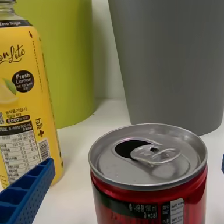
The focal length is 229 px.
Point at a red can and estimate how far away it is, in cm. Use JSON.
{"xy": [148, 203], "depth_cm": 8.0}
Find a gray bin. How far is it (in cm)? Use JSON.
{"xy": [174, 35], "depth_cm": 27.5}
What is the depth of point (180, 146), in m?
0.105
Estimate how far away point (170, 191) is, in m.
0.080
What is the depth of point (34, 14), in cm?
30.9
